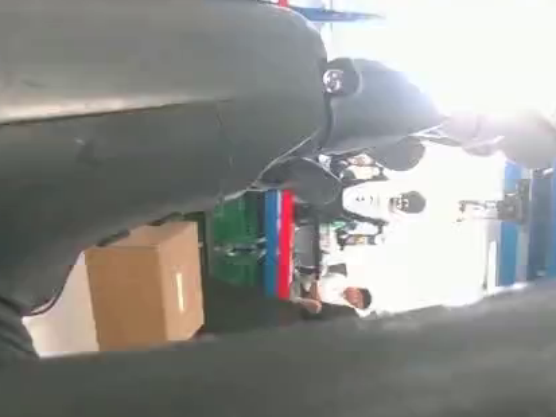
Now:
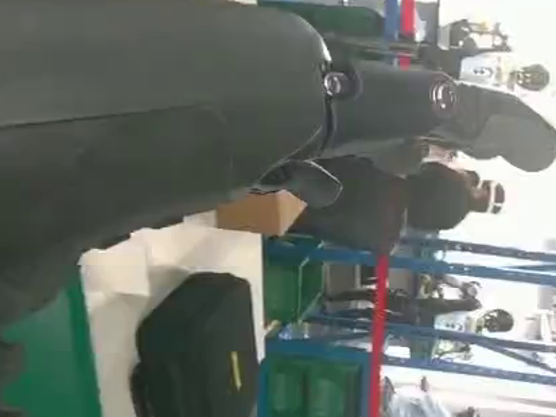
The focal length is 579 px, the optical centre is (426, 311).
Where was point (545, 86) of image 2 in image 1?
[423, 209]
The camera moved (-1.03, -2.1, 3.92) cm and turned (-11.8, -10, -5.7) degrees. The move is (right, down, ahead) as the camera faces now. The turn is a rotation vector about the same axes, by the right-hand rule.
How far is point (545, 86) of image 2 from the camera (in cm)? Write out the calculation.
Same point in image 1: (423, 209)
Lens distortion: small
Without the rotation = (423, 209) rotated by (11.8, 10, 5.7) degrees = (545, 82)
Shift in y = 82 - 86 = -4 px, too small to triangulate
Estimated depth ≈ 411.8 cm
